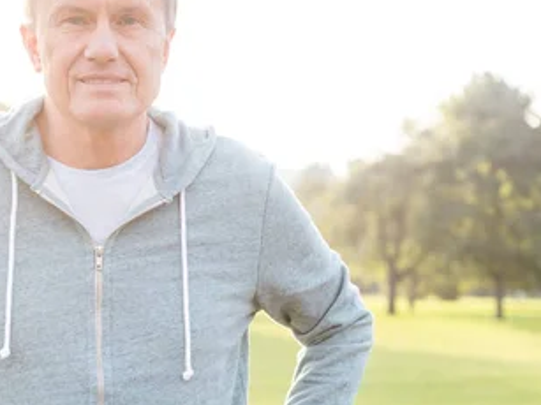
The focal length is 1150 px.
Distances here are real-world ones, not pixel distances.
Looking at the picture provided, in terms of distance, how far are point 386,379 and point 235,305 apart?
20.3 m

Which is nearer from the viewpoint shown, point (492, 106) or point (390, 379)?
point (390, 379)

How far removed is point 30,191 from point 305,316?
2.63 feet

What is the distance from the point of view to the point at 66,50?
2.68 meters

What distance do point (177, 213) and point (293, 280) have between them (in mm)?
355

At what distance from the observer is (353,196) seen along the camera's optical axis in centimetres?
5667

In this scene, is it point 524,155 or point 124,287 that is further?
point 524,155

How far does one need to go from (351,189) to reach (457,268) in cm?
708

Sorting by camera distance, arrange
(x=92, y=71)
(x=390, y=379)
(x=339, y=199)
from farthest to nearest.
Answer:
(x=339, y=199)
(x=390, y=379)
(x=92, y=71)

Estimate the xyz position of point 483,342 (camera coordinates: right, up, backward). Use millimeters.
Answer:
(6793, -4464, -36577)

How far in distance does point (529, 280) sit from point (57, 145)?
57001mm

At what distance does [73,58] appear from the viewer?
2678 mm

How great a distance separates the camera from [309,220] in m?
2.98

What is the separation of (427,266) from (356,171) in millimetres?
7476

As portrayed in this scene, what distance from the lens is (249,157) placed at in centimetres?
295

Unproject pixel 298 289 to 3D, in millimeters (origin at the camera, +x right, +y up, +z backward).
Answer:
(72, -224, -2942)

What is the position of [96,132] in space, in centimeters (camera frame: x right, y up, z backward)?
(-41, 16, -273)

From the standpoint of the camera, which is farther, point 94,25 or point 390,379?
point 390,379

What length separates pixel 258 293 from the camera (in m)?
2.92

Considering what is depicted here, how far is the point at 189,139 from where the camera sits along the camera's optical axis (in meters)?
2.91

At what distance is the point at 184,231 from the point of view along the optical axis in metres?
2.80

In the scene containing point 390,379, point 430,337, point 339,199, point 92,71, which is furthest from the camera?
point 339,199

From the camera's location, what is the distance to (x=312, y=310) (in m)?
3.03
